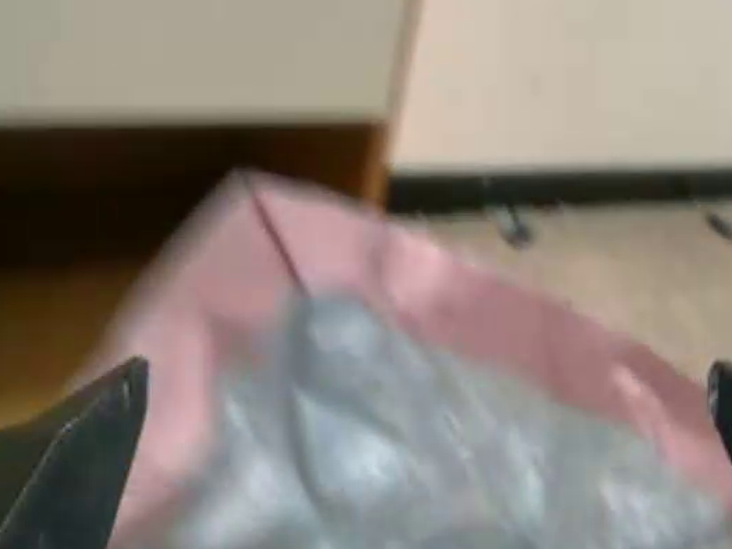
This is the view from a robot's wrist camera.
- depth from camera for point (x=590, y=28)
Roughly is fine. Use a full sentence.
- The range from the camera to point (x=590, y=28) is 35 inches.
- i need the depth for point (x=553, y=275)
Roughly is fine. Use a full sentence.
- The distance between the lens and point (x=553, y=275) is 35 inches.
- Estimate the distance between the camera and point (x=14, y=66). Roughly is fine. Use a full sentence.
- By my estimate, point (x=14, y=66) is 12 inches from the camera.
